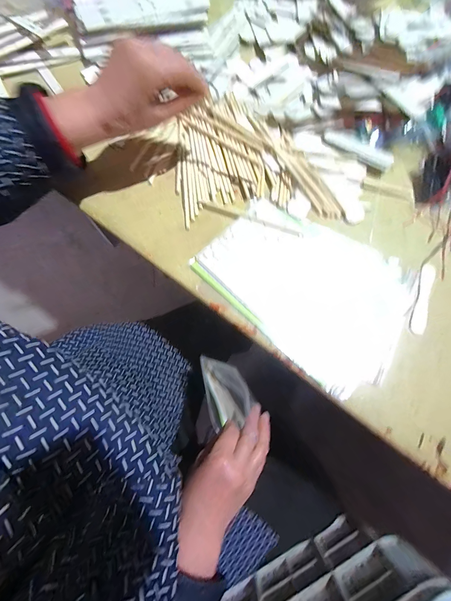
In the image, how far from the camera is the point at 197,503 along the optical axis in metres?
0.285

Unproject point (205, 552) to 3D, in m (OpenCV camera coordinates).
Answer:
(-0.021, 0.271, 0.278)

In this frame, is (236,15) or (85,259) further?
(85,259)

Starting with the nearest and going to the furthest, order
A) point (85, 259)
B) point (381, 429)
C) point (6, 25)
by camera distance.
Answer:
point (381, 429) < point (6, 25) < point (85, 259)

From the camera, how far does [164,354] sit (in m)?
0.464

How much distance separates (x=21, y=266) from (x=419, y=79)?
51.35 inches

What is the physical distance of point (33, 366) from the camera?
18.8 centimetres

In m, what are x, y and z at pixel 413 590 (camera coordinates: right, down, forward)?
(0.246, 0.379, 0.338)

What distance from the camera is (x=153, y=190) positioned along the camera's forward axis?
0.364 metres

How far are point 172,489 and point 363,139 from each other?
490 millimetres

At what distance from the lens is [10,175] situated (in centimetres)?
26.8

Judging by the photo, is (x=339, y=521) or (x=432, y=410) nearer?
(x=432, y=410)

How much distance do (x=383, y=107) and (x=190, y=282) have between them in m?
0.371

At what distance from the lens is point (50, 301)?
1.070 meters

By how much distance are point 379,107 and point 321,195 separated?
0.155 meters

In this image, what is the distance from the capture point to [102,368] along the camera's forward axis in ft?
1.342

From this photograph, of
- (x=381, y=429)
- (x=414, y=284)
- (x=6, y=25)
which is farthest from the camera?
(x=6, y=25)

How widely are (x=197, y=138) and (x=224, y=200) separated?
10.8 cm

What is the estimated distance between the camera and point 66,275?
3.559ft

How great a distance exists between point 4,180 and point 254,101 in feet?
1.165

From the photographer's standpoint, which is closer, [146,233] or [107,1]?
[146,233]

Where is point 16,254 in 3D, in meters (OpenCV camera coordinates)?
(-0.838, -0.184, 1.035)

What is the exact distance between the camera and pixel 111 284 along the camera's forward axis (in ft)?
3.619
